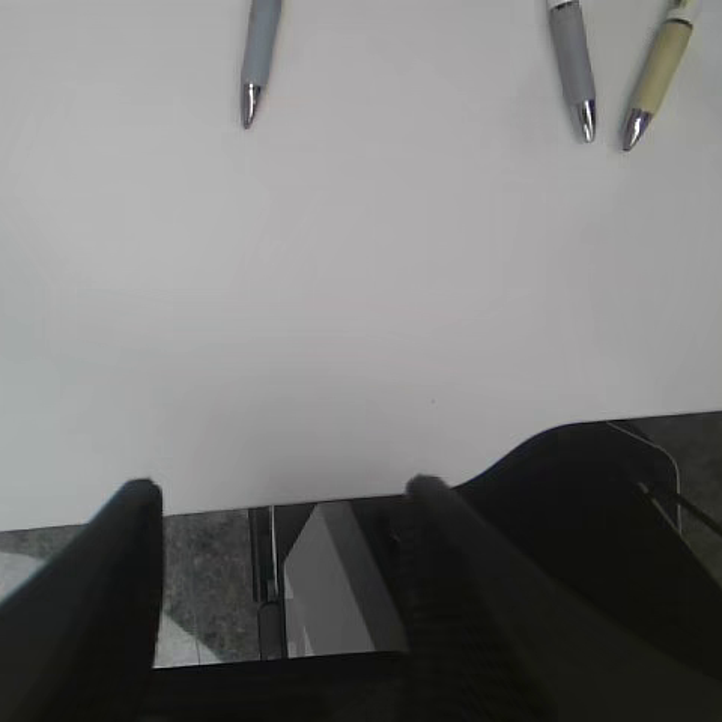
Which answer, left or right, is the mistaken side of the gripper where the beige pen at <668, 48> sits in the camera view? Left
Which way should the camera pan to bring the grey pen at <567, 30> to the centre of the view, left or right? Right
